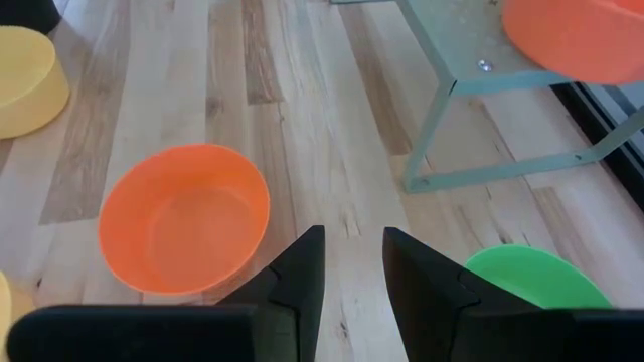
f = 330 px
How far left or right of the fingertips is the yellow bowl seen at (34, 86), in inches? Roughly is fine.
Estimate: 10 in left.
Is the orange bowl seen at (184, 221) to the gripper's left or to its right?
Confirmed: left.
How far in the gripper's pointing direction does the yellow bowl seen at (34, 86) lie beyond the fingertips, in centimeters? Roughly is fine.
20 cm ahead.
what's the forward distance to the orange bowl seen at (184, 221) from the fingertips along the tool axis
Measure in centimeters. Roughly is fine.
Approx. 15 cm.
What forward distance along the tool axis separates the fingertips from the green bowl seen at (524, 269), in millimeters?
97 mm or so.
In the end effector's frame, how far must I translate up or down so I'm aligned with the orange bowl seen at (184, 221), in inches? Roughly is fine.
It's 3 in down in the gripper's frame.
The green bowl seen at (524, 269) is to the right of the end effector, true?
yes
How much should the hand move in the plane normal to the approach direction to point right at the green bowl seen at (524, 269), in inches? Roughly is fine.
Move 5 in right and 3 in down.
